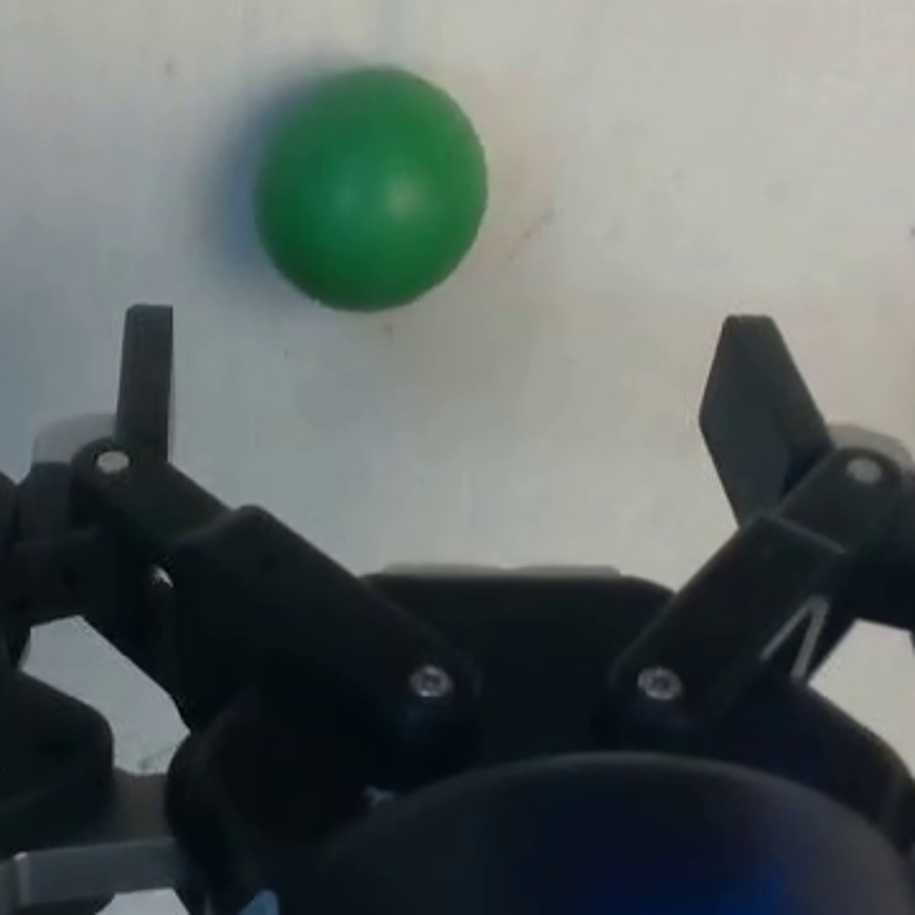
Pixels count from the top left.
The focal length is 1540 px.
What would you say the width of the green ball located at (369,191) is in centimetres?
4 cm
